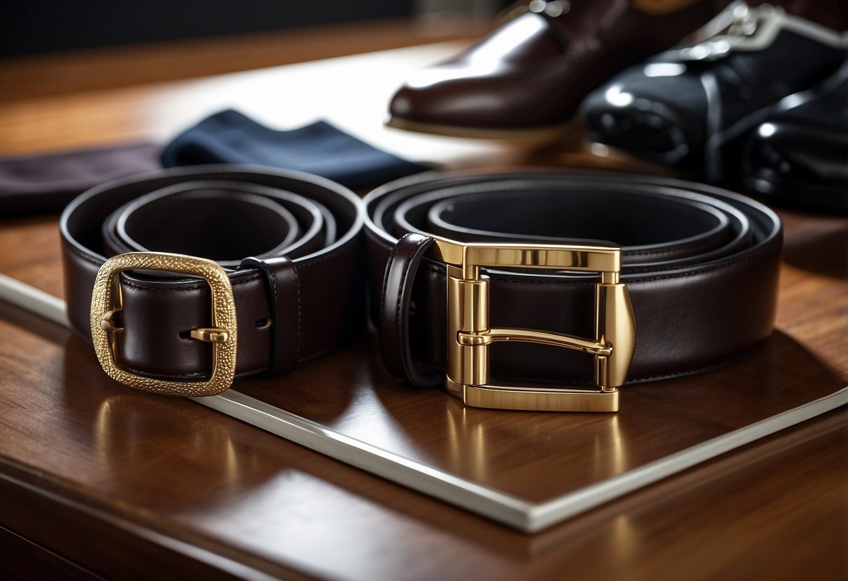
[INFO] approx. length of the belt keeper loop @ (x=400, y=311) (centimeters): 4.2
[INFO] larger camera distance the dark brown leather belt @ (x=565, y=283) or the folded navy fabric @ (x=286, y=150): folded navy fabric
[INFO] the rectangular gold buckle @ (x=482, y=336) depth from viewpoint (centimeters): 43.3
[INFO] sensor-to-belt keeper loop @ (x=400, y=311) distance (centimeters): 44.2
